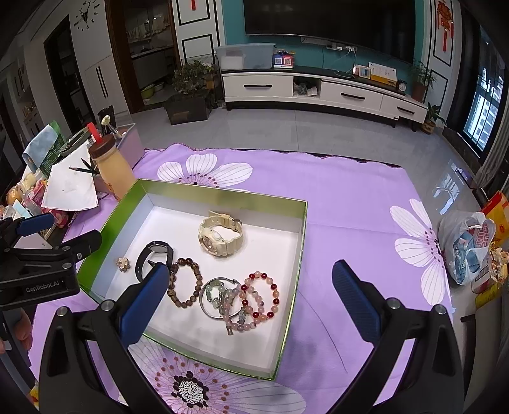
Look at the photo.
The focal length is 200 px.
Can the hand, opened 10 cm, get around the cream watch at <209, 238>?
Yes
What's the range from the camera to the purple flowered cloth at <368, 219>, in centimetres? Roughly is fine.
30 cm
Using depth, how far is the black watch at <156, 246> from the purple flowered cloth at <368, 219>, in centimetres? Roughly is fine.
35 cm
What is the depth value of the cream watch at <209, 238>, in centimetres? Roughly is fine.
25 cm
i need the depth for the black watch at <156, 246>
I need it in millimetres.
262 mm
